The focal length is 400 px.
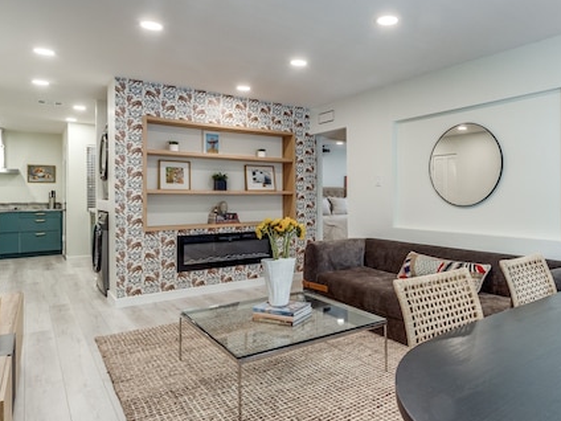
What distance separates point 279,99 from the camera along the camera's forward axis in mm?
5380

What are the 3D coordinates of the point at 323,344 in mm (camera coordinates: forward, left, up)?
(3190, -355, -1069)

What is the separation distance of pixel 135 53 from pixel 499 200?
11.6ft

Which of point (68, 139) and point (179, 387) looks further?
point (68, 139)

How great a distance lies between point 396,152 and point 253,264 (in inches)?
93.0

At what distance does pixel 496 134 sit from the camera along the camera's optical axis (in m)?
3.44

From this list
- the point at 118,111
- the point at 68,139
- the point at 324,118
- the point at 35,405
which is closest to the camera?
the point at 35,405

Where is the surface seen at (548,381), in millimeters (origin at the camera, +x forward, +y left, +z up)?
(889, -643, -412)

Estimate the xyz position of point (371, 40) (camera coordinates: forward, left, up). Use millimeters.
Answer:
(3197, -751, 1398)

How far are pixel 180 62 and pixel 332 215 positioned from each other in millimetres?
5232

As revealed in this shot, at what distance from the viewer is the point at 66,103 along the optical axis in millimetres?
6003

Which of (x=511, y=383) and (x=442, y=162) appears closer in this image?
(x=511, y=383)

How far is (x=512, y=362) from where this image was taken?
1.01m

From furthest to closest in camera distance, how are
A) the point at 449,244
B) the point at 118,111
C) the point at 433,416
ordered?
the point at 118,111, the point at 449,244, the point at 433,416

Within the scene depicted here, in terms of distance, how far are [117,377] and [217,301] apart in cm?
195

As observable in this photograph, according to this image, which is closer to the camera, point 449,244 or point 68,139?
point 449,244

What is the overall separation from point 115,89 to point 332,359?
3.59m

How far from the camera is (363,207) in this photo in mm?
4956

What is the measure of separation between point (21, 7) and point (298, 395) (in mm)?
3107

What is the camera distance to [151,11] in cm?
286

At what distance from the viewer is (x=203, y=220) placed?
5380mm

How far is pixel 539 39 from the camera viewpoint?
2978mm

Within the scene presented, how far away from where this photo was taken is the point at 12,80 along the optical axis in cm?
481
